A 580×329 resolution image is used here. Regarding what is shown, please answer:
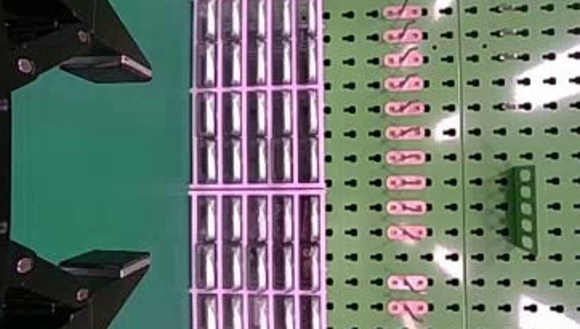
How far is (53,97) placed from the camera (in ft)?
1.01

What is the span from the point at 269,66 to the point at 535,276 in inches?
25.36

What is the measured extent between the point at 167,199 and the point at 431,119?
51.6 centimetres

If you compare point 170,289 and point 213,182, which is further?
point 213,182

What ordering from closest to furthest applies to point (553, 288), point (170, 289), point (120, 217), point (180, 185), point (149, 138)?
point (120, 217)
point (149, 138)
point (170, 289)
point (180, 185)
point (553, 288)

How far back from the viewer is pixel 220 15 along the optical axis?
576 mm

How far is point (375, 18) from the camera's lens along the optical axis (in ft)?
2.36

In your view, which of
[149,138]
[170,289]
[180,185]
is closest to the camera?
[149,138]

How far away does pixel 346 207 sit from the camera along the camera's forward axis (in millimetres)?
729

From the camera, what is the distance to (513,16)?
2.221 feet

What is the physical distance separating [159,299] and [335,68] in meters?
0.53

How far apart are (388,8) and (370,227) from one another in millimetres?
448

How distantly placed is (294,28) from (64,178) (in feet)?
1.31

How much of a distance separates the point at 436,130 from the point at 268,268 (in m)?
0.42

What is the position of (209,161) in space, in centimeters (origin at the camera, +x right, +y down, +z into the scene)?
(-13.2, -0.5, 57.1)

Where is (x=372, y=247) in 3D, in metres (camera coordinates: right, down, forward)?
(0.166, 0.168, 0.690)

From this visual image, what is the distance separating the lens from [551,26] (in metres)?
0.67

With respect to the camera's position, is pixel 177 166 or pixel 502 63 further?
pixel 502 63

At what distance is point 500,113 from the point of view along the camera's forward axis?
67.2cm

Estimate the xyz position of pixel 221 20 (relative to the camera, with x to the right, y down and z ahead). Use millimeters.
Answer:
(-112, -239, 577)

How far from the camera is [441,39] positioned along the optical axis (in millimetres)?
690

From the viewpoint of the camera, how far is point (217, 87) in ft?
1.90

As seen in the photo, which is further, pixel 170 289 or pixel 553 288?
pixel 553 288
